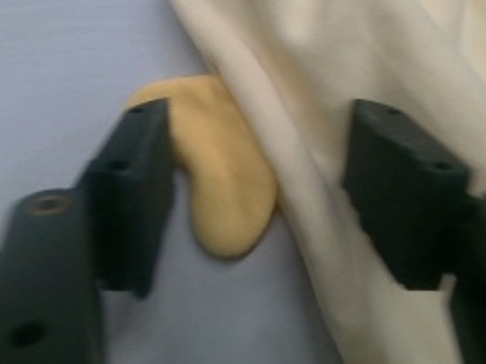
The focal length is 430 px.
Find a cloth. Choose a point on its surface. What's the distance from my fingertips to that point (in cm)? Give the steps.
Where the fingertips would meet: pixel (250, 157), depth ≈ 10.8 cm
Cloth: pixel (218, 151), depth ≈ 9.8 cm
Forward = object depth − fingertip depth = 9.8 − 10.8 = -1.0 cm
Right of the fingertips ≈ -0.8 cm
Down from the fingertips ≈ -0.1 cm
Distance = √(forward² + right² + down²) = √((-1.0)² + (-0.8)² + (-0.1)²) = 1.3 cm
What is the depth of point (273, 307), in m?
0.10
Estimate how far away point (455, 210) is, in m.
0.07
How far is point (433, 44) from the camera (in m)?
0.10
